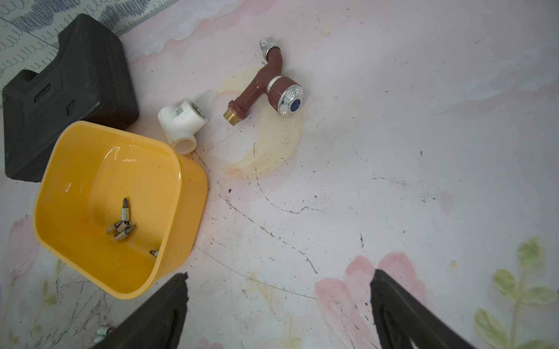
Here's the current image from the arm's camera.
<question>Measured only along the gripper's pointing direction, how far away from the fingertips is the yellow storage box at 184,211? Answer in a sentence.</question>
<answer>The yellow storage box at 184,211 is 0.112 metres ahead.</answer>
<question>Alignment to the white pipe elbow at 182,122, two components please: lateral and vertical. Answer in a sentence.</question>
<answer>Move 0.128 metres left and 0.025 metres up to align with the white pipe elbow at 182,122.</answer>
<question>Distance from the end of the fingers to the brown tap at 266,87, please. Answer in a sentence.</question>
<answer>I'd put it at 0.204 metres.</answer>
<question>sideways move needed to align with the yellow storage box at 184,211? Tell me briefly.</question>
<answer>For the yellow storage box at 184,211: 0.104 metres left.</answer>
